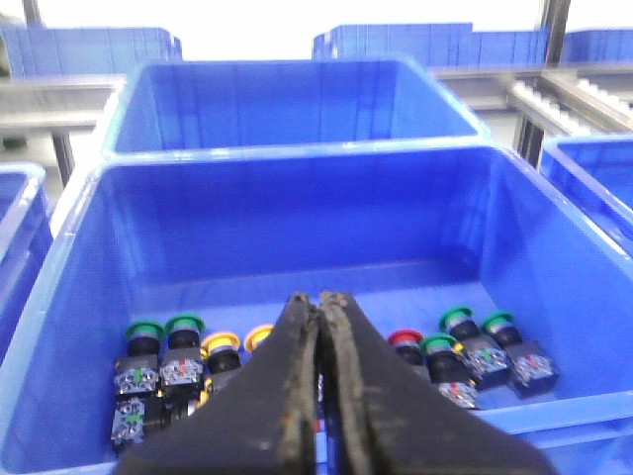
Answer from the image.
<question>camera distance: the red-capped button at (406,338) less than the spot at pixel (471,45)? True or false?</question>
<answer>true</answer>
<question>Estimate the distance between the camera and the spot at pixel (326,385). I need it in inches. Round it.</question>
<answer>4</answer>
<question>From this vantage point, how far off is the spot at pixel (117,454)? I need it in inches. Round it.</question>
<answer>15</answer>
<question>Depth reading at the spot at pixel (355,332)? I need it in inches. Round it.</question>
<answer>4</answer>
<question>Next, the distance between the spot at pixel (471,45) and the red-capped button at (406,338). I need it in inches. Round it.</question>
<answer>52</answer>
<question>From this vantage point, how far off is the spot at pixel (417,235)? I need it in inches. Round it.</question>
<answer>23</answer>
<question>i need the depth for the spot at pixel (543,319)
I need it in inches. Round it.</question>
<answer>18</answer>
